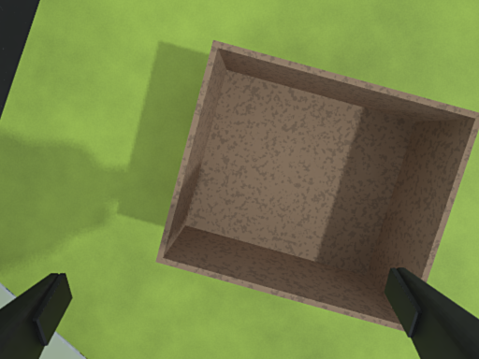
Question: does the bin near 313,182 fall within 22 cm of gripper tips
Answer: Yes

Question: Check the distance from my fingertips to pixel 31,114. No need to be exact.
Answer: 20 cm, roughly.

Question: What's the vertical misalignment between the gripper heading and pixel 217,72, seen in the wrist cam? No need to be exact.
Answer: You need 4 cm up.

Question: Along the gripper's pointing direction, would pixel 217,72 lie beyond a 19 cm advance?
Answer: No

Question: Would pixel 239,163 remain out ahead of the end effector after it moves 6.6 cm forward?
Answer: Yes

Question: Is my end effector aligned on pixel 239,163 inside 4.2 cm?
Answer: Yes

